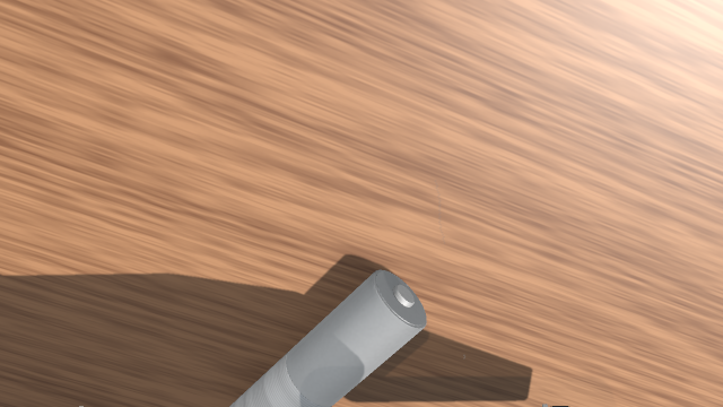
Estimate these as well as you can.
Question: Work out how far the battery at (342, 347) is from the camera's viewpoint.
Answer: About 13.2 centimeters

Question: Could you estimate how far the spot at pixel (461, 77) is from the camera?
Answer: About 11.9 centimeters

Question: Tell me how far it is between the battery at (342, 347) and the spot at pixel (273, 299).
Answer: About 1.9 centimeters

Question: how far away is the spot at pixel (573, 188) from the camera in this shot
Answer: About 13.0 centimeters

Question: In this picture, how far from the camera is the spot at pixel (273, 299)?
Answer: About 14.2 centimeters

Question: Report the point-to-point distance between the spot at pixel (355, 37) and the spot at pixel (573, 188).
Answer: About 5.0 centimeters

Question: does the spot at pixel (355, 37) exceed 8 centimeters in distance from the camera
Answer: Yes

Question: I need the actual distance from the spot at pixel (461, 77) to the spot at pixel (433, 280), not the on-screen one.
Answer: About 4.3 centimeters

